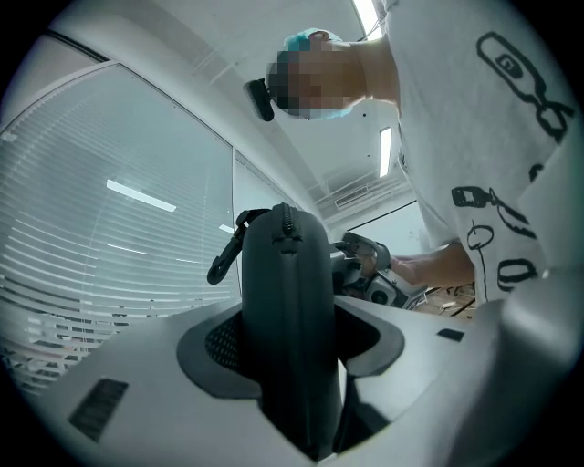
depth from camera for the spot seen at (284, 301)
Approximately 0.069 meters.
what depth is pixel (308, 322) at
0.069 meters, roughly.
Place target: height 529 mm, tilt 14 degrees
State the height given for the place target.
529 mm
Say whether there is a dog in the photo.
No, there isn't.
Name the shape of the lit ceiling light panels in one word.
Rectangular
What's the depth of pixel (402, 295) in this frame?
It's roughly 0.115 meters from the lens.
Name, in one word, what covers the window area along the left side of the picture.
Blinds
